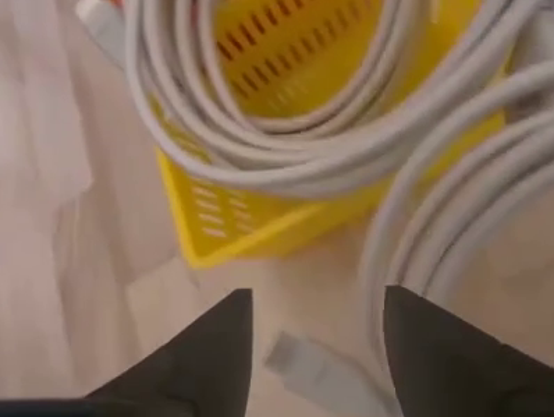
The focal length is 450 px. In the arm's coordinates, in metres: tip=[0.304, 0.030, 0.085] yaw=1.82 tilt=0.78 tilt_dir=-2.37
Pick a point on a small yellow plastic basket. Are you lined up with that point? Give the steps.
Small yellow plastic basket: at (298, 18)
Spot straight below the gripper: (407, 332)
Offset right in the image ~ -0.028 m
Offset up in the image ~ 0.137 m
Image right, in the arm's axes = (cos(yaw), sin(yaw)) = (cos(1.82), sin(1.82)) = (-0.247, 0.969)
Image up, in the arm's axes = (-sin(yaw), cos(yaw)) = (-0.969, -0.247)
Move = offset right * image right + offset up * image up = -0.028 * (-0.247, 0.969) + 0.137 * (-0.969, -0.247) = (-0.126, -0.061) m
Target = tip + move = (0.304, 0.030) + (-0.126, -0.061) = (0.178, -0.031) m
Length of the move = sqrt((-0.126)**2 + (-0.061)**2) = 0.140 m
Lined up (within 0.02 m)? 0.140 >= 0.02, so no
